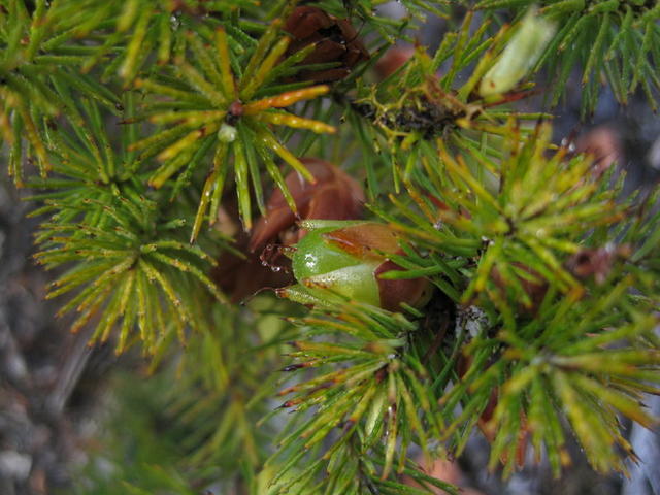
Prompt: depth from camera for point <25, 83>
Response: Depth: 2.9 inches.

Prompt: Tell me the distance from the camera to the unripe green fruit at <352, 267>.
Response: It's roughly 3.0 inches from the lens.

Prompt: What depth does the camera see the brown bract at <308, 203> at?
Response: Estimated at 3.6 inches.

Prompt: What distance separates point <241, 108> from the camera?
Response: I'd estimate 2.9 inches.

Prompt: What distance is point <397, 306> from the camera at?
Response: 3.1 inches or so.

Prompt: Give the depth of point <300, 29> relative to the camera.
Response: That's 3.2 inches.

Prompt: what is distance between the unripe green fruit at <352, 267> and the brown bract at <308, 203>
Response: 0.6 inches

